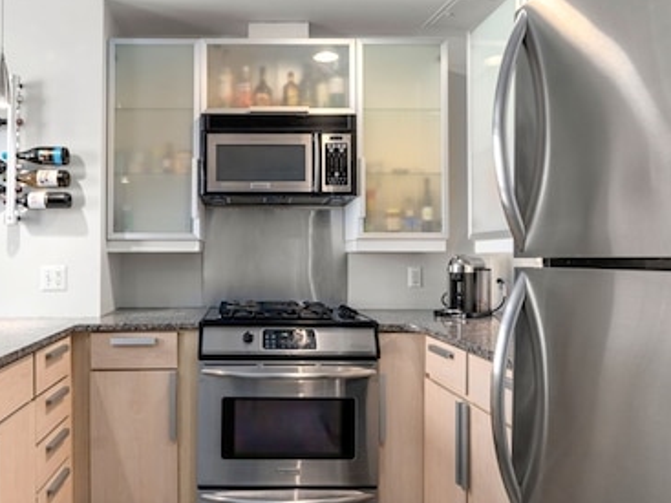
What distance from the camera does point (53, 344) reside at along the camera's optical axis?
6.06 feet

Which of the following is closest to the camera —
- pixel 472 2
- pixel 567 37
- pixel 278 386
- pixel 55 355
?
pixel 567 37

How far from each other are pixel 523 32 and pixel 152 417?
6.43 feet

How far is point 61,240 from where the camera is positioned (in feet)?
7.52

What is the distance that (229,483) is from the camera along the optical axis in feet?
7.09

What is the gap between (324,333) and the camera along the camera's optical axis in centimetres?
226

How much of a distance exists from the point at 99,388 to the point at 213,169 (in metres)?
1.10

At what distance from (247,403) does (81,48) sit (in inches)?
69.9

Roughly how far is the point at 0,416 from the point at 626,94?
1623 mm

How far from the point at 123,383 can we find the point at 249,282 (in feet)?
2.97

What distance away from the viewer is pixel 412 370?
2358mm

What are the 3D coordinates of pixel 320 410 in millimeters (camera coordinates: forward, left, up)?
(2251, 74, -667)

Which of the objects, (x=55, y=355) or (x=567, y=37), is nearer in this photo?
(x=567, y=37)

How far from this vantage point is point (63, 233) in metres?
2.29

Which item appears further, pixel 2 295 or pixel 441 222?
pixel 441 222

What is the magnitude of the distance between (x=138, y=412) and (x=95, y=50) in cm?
165

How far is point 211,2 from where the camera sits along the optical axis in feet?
7.99

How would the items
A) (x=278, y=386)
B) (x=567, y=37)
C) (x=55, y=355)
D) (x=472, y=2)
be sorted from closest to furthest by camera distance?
(x=567, y=37) → (x=55, y=355) → (x=278, y=386) → (x=472, y=2)

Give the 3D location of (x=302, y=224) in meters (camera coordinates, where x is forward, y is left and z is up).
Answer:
(2.90, 0.19, 0.15)

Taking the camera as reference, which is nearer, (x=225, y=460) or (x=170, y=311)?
(x=225, y=460)

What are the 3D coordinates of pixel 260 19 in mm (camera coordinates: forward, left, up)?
(2648, 389, 1172)

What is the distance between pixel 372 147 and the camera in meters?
2.69

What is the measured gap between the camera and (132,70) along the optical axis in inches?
97.6
